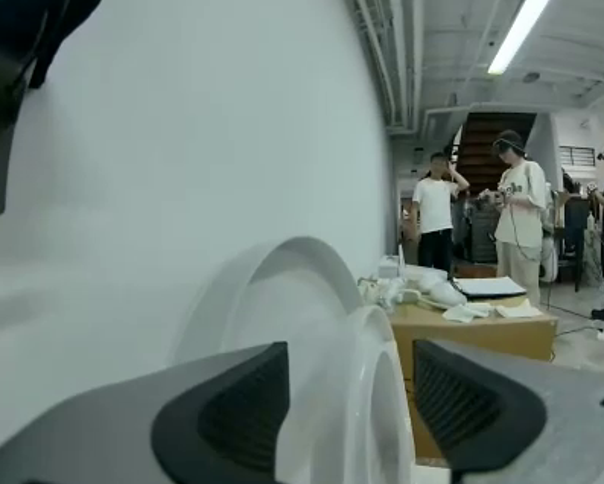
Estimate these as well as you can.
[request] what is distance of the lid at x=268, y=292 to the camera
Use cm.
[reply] 22.0 cm.
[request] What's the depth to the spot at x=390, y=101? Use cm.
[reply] 247.8 cm.
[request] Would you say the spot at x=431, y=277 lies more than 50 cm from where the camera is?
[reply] Yep.
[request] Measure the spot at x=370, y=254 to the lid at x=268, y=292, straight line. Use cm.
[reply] 145.4 cm.
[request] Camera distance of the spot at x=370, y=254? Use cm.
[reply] 157.9 cm.
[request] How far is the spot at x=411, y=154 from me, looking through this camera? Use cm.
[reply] 413.1 cm.
